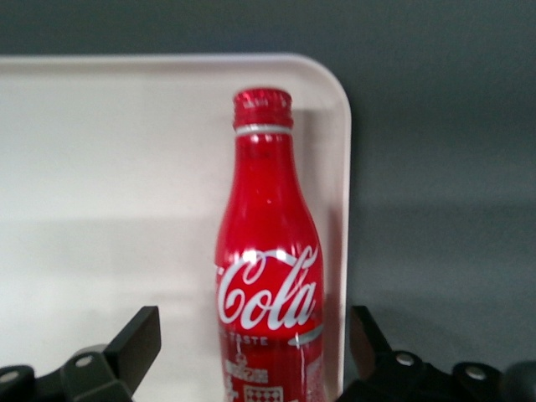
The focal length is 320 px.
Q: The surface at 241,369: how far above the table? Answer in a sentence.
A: Measured up from the table, the surface at 241,369 is at 4.5 cm.
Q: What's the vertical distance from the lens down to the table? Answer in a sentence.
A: The camera is 18.8 cm above the table.
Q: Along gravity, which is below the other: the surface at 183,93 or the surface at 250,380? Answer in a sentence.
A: The one that's lower is the surface at 183,93.
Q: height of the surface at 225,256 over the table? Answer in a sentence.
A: Measured up from the table, the surface at 225,256 is at 4.0 cm.
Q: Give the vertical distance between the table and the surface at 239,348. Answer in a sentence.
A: Relative to the table, the height of the surface at 239,348 is 4.5 cm.
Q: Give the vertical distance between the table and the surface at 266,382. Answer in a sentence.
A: Relative to the table, the height of the surface at 266,382 is 4.7 cm.
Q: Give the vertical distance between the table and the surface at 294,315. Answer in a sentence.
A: The surface at 294,315 is 4.7 cm above the table.
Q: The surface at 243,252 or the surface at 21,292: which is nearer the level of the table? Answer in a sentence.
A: Of the surface at 243,252 and the surface at 21,292, the surface at 21,292 is lower.
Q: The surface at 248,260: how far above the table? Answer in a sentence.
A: Relative to the table, the height of the surface at 248,260 is 4.7 cm.
